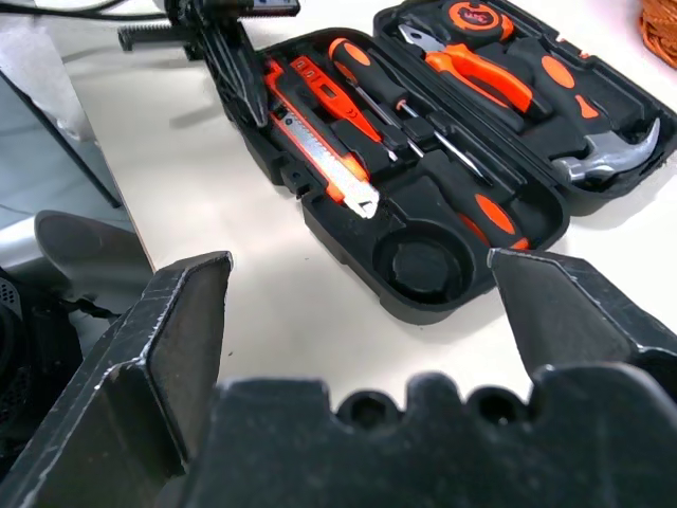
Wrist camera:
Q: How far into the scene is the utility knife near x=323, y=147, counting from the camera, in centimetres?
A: 27.4 centimetres.
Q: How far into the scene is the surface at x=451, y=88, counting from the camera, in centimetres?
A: 31.2 centimetres.
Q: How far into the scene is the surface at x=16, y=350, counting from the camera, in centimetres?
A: 28.7 centimetres.
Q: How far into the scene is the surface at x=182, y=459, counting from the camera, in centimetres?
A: 6.6 centimetres.
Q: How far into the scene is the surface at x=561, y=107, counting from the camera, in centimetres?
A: 31.1 centimetres.
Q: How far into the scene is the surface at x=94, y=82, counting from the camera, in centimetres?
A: 32.3 centimetres.
